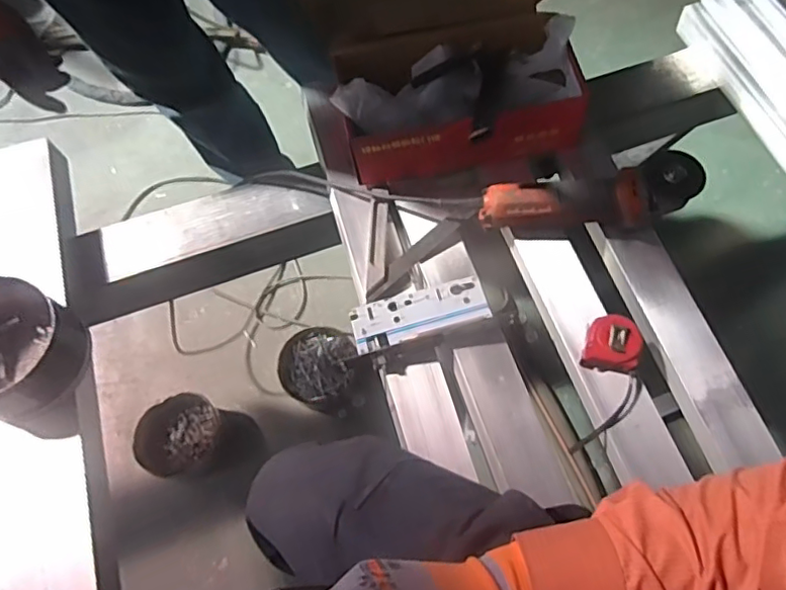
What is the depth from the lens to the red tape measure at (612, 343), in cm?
73.0
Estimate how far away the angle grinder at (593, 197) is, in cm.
78.3
